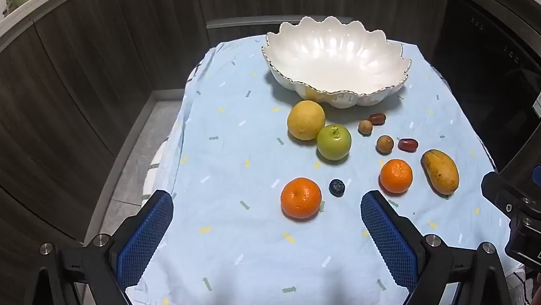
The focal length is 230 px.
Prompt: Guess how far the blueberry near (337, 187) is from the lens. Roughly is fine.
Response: About 0.27 m from the camera.

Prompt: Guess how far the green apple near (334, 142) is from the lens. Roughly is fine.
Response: About 0.29 m from the camera.

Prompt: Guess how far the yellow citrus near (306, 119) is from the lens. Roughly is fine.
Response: About 0.31 m from the camera.

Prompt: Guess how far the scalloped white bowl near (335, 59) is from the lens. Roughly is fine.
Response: About 0.47 m from the camera.

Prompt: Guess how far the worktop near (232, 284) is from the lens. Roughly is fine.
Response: About 0.21 m from the camera.

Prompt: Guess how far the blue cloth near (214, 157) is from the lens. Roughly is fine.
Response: About 0.32 m from the camera.

